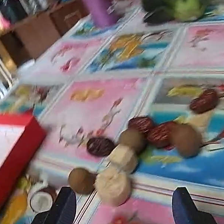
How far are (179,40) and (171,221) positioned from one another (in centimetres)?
27.1

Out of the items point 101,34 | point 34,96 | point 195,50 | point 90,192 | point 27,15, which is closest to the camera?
point 90,192

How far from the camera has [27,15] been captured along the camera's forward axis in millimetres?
1623

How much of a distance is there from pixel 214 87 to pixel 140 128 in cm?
9.4

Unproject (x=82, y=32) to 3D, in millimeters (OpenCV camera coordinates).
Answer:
(-74, -196, 536)

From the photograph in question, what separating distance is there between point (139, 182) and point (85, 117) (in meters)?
0.12

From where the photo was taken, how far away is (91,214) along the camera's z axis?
6.65 inches

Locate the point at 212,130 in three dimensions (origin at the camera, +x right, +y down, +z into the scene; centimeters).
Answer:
(8.7, 1.5, 18.4)

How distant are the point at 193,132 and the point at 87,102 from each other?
16.1 centimetres

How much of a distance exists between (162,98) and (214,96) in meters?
0.06

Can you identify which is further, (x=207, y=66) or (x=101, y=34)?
(x=101, y=34)

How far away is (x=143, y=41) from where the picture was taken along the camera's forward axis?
37.2 cm

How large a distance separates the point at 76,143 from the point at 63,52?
29.4 cm

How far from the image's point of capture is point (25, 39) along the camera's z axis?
1658mm

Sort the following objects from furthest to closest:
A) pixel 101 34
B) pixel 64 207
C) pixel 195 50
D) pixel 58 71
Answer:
pixel 101 34, pixel 58 71, pixel 195 50, pixel 64 207

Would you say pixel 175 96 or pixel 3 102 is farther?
pixel 3 102

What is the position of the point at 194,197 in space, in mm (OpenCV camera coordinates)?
(58, 60, 147)

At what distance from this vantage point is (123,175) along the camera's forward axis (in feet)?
0.55

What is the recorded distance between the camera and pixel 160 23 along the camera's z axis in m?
0.41

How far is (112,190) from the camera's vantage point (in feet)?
0.54

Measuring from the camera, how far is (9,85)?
85.22 inches

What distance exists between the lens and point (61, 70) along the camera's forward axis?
417 mm

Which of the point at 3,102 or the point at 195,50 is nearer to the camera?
the point at 195,50
